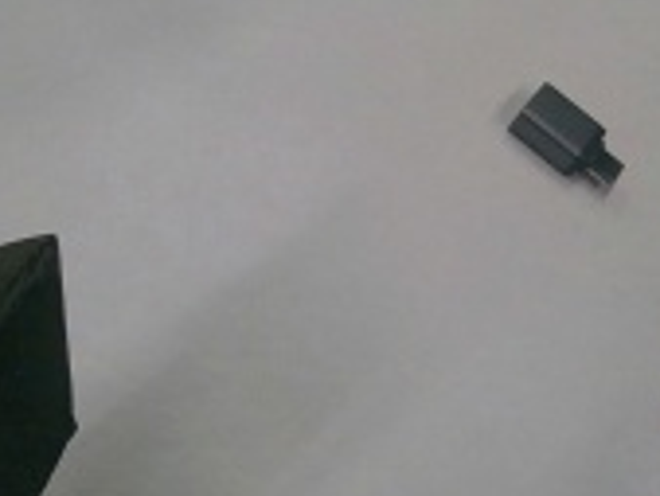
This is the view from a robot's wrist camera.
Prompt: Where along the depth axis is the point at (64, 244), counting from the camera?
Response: Around 14.4 centimetres.

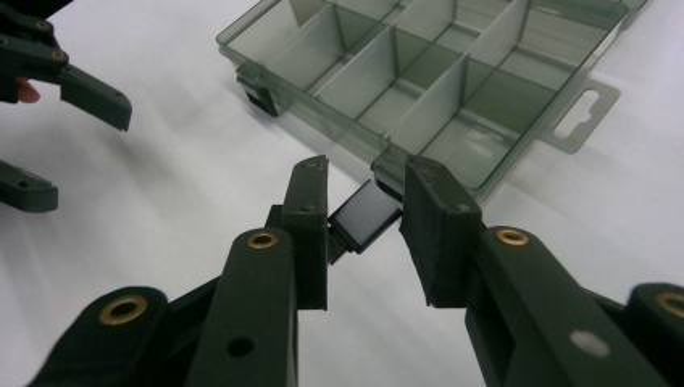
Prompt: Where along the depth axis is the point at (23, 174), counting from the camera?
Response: Around 15.7 centimetres.

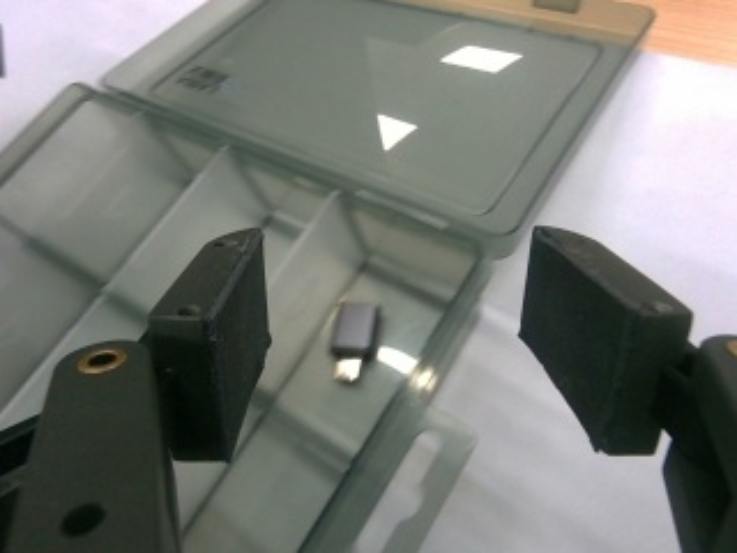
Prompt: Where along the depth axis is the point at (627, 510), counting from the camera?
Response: Around 13.4 centimetres.

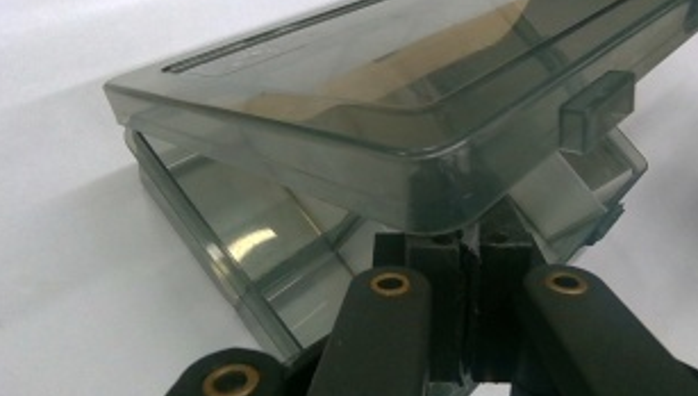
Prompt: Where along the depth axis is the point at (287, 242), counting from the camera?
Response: Around 20.0 centimetres.

